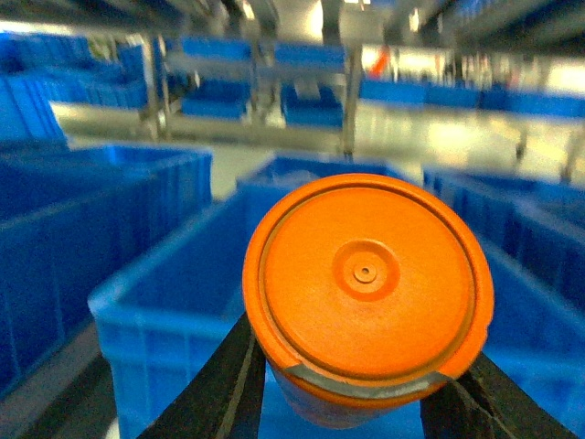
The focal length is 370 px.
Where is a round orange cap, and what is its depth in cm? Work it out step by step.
Pixel: (368, 292)
Endpoints: (243, 280), (490, 280)
Size in pixels = 490 - 243 = 247 px
Physical size ≈ 4.4 cm
Distance = focal length × physical size / size in pixels = 370 × 4.4 / 247 = 6.6 cm
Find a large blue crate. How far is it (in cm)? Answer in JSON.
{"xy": [169, 290], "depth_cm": 31.2}
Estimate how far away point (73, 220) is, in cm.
42.7
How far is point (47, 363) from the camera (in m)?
0.375
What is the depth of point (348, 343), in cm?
6.2
